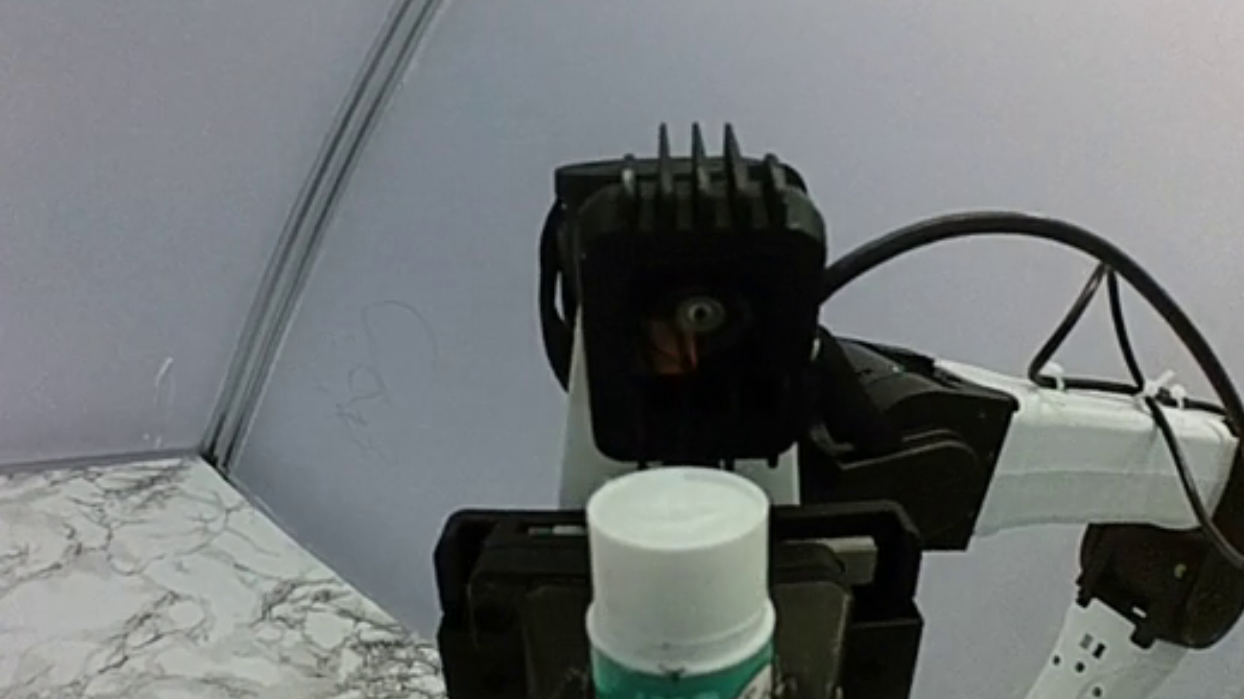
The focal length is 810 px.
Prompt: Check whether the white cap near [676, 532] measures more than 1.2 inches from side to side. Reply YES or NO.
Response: NO

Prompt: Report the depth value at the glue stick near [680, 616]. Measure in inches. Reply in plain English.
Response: Somewhere near 3 inches.

